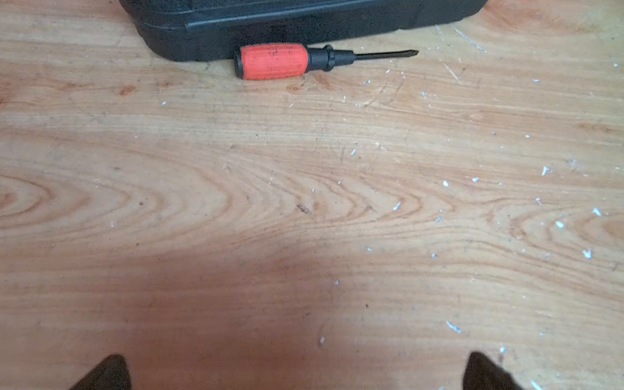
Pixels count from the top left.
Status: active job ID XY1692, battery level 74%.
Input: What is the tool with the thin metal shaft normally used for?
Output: Turning screws
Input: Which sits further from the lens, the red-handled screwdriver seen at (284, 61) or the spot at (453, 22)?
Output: the spot at (453, 22)
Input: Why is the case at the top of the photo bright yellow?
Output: The case at the top of the photo is not yellow; it is black.
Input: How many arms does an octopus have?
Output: An octopus has eight arms.
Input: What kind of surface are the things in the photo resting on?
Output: They are resting on a light brown surface with a wood-grain pattern.
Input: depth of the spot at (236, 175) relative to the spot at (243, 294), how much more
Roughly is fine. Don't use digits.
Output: two centimetres
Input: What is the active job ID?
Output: The active job ID is XY1692.
